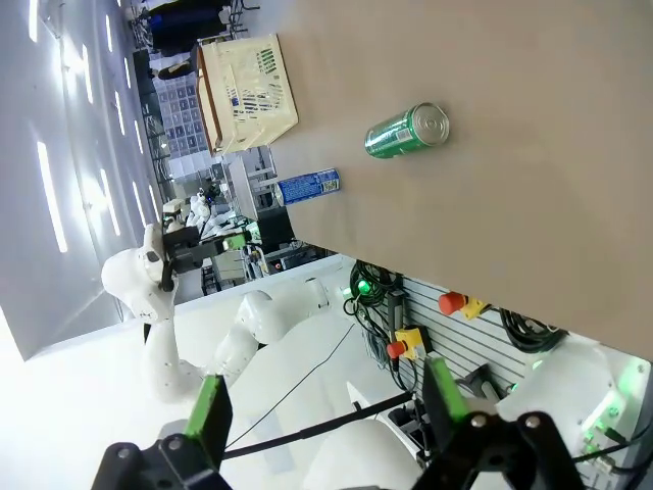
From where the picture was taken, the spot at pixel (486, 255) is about 0.42 m away.
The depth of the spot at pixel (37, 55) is 2.45 m.
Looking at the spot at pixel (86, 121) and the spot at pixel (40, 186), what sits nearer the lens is the spot at pixel (40, 186).
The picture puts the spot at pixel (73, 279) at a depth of 2.67 m.
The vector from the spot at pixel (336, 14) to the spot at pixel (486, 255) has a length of 0.46 m.
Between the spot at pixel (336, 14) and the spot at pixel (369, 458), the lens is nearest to the spot at pixel (369, 458).
